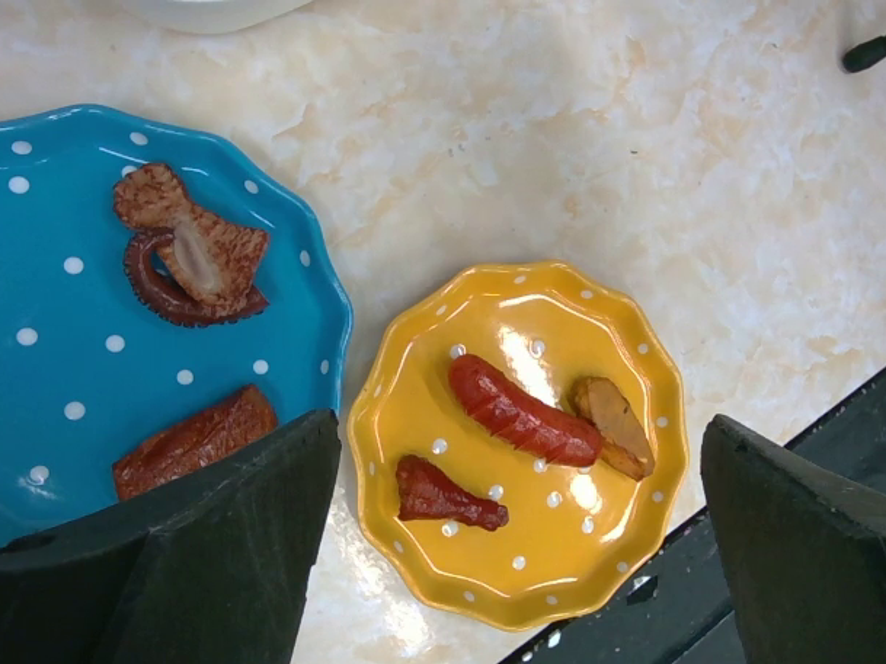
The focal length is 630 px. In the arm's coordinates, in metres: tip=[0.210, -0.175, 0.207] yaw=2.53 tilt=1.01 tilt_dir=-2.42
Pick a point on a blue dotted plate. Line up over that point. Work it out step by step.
Blue dotted plate: pixel (42, 372)
Spot straight below the gripper: (387, 419)
Offset right in the picture ≈ -0.149 m
Offset up in the picture ≈ 0.020 m
Picture right, in the arm's axes = (cos(yaw), sin(yaw)) = (cos(2.53), sin(2.53)) = (-0.819, 0.574)
Picture up, in the arm's axes = (-sin(yaw), cos(yaw)) = (-0.574, -0.819)
Move = offset right * picture right + offset up * picture up = -0.149 * (-0.819, 0.574) + 0.020 * (-0.574, -0.819) = (0.111, -0.102) m
Goal = tip + move = (0.210, -0.175) + (0.111, -0.102) = (0.321, -0.277) m
Length of the move = sqrt(0.111^2 + (-0.102)^2) = 0.151 m
Lined up to begin with (within 0.02 m)? 0.151 >= 0.02, so no
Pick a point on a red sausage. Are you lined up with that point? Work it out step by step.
Red sausage: pixel (547, 433)
Spot straight below the gripper: (387, 419)
Offset right in the picture ≈ 0.078 m
Offset up in the picture ≈ -0.006 m
Picture right, in the arm's axes = (cos(yaw), sin(yaw)) = (cos(2.53), sin(2.53)) = (-0.819, 0.574)
Picture up, in the arm's axes = (-sin(yaw), cos(yaw)) = (-0.574, -0.819)
Move = offset right * picture right + offset up * picture up = 0.078 * (-0.819, 0.574) + (-0.006) * (-0.574, -0.819) = (-0.060, 0.050) m
Goal = tip + move = (0.210, -0.175) + (-0.060, 0.050) = (0.150, -0.125) m
Length of the move = sqrt((-0.060)^2 + 0.050^2) = 0.078 m
Lined up (within 0.02 m)? 0.078 >= 0.02, so no
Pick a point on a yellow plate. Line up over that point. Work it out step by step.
Yellow plate: pixel (556, 328)
Spot straight below the gripper: (387, 419)
Offset right in the picture ≈ 0.095 m
Offset up in the picture ≈ 0.052 m
Picture right, in the arm's axes = (cos(yaw), sin(yaw)) = (cos(2.53), sin(2.53)) = (-0.819, 0.574)
Picture up, in the arm's axes = (-sin(yaw), cos(yaw)) = (-0.574, -0.819)
Move = offset right * picture right + offset up * picture up = 0.095 * (-0.819, 0.574) + 0.052 * (-0.574, -0.819) = (-0.108, 0.012) m
Goal = tip + move = (0.210, -0.175) + (-0.108, 0.012) = (0.102, -0.163) m
Length of the move = sqrt((-0.108)^2 + 0.012^2) = 0.109 m
Lined up to begin with (within 0.02 m)? 0.109 >= 0.02, so no
